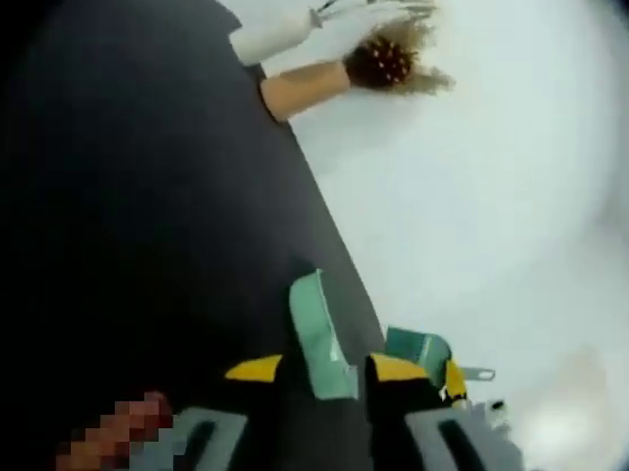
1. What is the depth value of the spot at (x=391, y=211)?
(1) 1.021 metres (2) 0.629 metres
(2) 0.629 metres
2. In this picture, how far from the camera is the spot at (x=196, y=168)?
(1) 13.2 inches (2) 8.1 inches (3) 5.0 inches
(3) 5.0 inches
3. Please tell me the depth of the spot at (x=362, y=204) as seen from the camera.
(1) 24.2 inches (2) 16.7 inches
(1) 24.2 inches
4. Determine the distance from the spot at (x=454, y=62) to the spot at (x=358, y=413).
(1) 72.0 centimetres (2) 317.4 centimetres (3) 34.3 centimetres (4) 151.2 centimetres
(1) 72.0 centimetres
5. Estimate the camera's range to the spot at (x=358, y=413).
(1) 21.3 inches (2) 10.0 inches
(2) 10.0 inches
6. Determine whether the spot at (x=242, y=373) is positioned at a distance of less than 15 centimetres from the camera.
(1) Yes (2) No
(1) Yes
